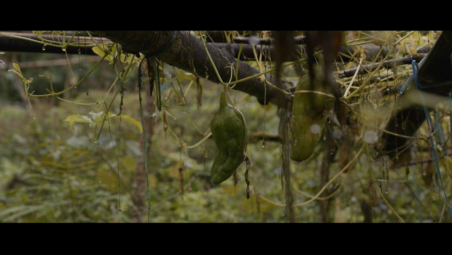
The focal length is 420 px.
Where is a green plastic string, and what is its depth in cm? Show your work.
Position in the image: (146, 146)
Edge pixels: (142, 59), (148, 221)
Span in pixels = sqrt((148 - 142)^2 + (221 - 59)^2) = 162 px
Physical span: about 23.9 cm
Distance = focal length * physical span / span in pixels = 420 * 23.9 / 162 = 62.0 cm
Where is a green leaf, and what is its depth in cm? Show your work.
Position in the image: (78, 120)
Edge pixels: (64, 121), (90, 119)
Span in pixels = sqrt((90 - 64)^2 + (121 - 119)^2) = 26 px
Physical span: about 5.4 cm
Distance = focal length * physical span / span in pixels = 420 * 5.4 / 26 = 87.2 cm
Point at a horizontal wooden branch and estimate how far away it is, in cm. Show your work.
Position in the image: (195, 59)
Edge pixels: (97, 31), (289, 97)
Span in pixels = sqrt((289 - 97)^2 + (97 - 31)^2) = 203 px
Physical span: about 32.1 cm
Distance = focal length * physical span / span in pixels = 420 * 32.1 / 203 = 66.4 cm
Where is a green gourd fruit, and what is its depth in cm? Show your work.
Position in the image: (309, 115)
Edge pixels: (300, 161), (320, 64)
Span in pixels = sqrt((320 - 300)^2 + (161 - 64)^2) = 99 px
Physical span: about 13.8 cm
Distance = focal length * physical span / span in pixels = 420 * 13.8 / 99 = 58.5 cm
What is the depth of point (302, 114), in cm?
59.3
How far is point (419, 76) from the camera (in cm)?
71.4
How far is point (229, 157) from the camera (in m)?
0.592
